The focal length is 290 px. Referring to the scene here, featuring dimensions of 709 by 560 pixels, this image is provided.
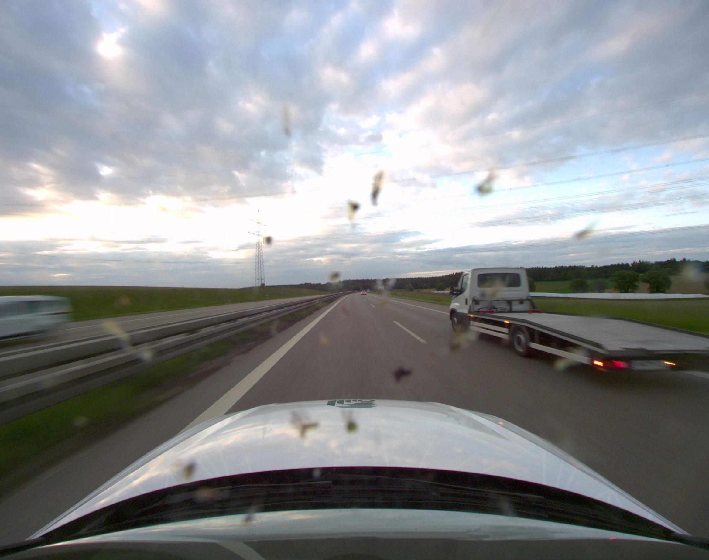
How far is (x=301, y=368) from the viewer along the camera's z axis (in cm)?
575

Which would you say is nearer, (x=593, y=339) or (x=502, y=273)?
(x=593, y=339)

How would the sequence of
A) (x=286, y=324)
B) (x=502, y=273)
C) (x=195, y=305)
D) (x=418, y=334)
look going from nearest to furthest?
(x=502, y=273) < (x=418, y=334) < (x=286, y=324) < (x=195, y=305)

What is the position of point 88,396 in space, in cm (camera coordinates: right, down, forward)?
(-350, 152, 376)

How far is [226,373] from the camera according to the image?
5338mm

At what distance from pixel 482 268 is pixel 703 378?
5.64m

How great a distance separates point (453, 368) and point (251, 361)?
415cm

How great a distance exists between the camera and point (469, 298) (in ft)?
30.8

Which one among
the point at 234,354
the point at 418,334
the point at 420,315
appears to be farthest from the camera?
the point at 420,315

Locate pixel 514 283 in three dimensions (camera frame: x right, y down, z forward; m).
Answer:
(4.40, 0.10, 8.21)

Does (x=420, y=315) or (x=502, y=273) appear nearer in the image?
(x=502, y=273)

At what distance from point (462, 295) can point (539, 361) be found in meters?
3.62

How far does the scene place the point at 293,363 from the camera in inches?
237

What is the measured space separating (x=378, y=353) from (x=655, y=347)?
462 centimetres

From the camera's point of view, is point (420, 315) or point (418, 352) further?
point (420, 315)

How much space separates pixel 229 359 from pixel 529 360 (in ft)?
21.1

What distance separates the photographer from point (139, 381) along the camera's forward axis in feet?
15.1

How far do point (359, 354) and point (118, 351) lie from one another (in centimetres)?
454

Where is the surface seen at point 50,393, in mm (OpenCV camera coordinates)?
(-3135, 1153, 2932)

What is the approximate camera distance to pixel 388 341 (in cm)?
858

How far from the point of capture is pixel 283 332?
10.8 meters

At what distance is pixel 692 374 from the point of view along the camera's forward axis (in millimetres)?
3203

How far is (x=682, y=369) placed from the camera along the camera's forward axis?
3.30 m
